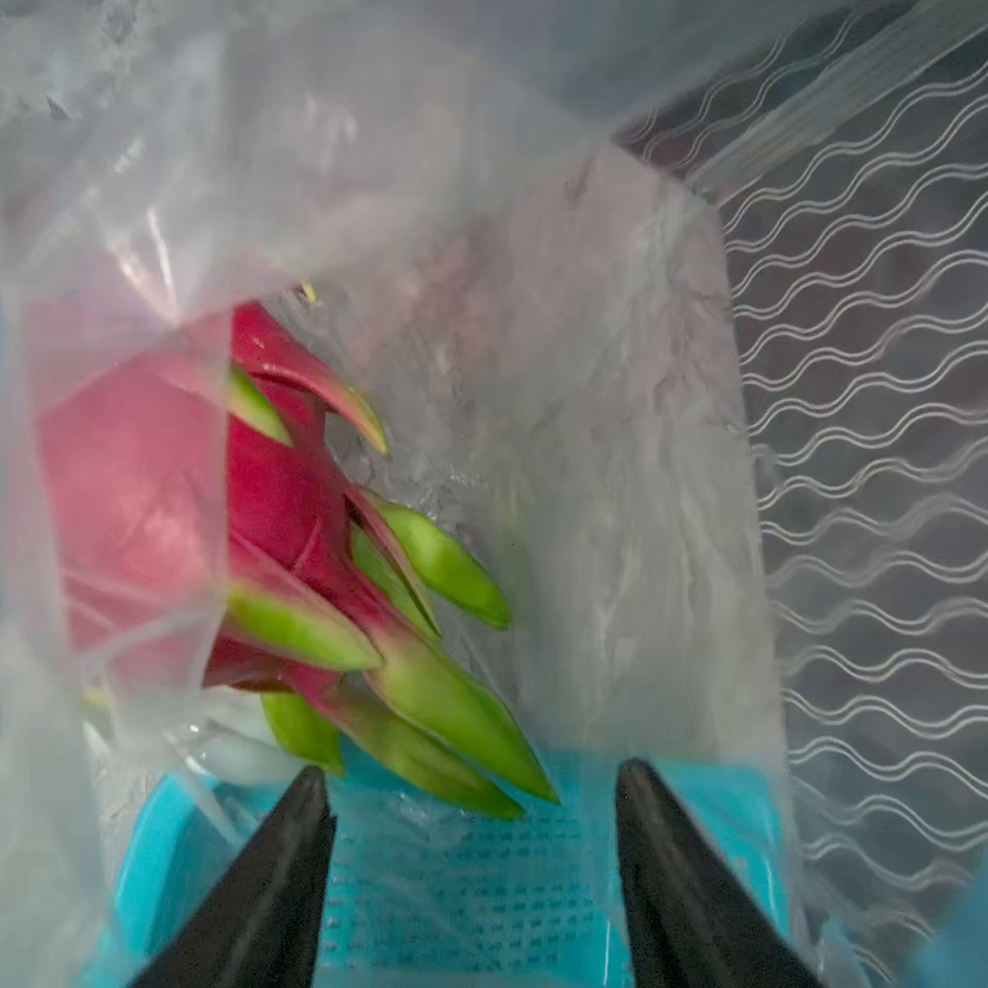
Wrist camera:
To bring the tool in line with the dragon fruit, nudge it left.
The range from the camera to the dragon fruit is 14.0 cm.
